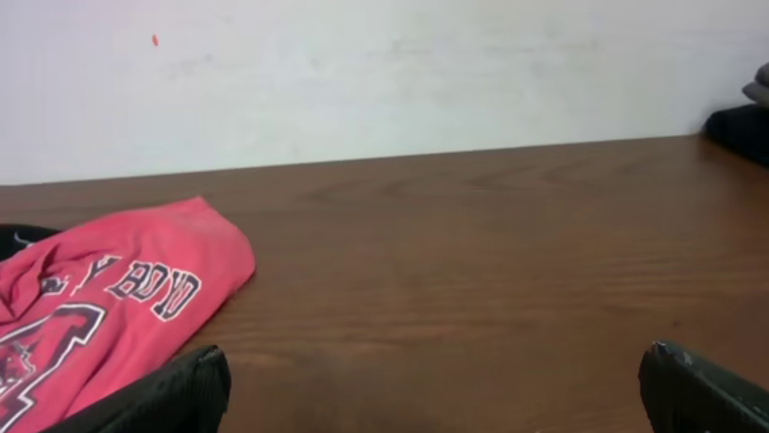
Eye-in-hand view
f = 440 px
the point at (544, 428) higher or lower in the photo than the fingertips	lower
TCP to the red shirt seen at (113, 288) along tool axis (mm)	217
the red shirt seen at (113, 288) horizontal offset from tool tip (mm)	261 left
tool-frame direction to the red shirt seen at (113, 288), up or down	down
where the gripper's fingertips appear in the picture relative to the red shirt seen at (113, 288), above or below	below
